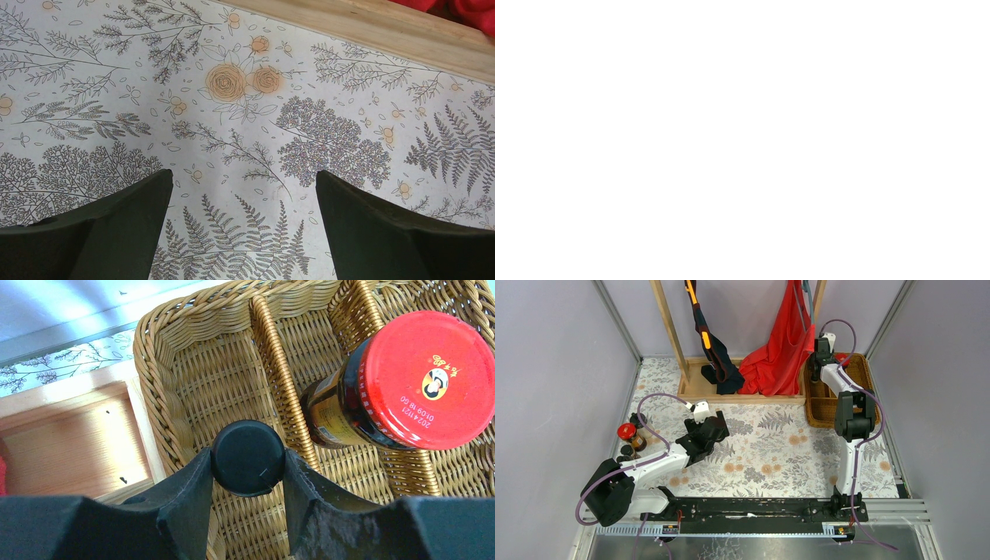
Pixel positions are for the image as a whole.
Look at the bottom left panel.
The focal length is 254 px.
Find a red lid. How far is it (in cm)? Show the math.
Pixel: (429, 379)
Endpoints: (426, 311), (426, 448)
Apparent size = 448 - 311 = 137 px
Physical size ~ 6.4 cm
Distance from the camera = focal length * physical size / apparent size = 254 * 6.4 / 137 = 11.9 cm
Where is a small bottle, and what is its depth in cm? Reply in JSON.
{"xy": [247, 450], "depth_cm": 12.6}
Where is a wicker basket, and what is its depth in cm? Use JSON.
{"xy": [175, 356], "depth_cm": 23.9}
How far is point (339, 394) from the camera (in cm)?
14.5
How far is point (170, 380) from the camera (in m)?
0.218
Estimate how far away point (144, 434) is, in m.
0.191
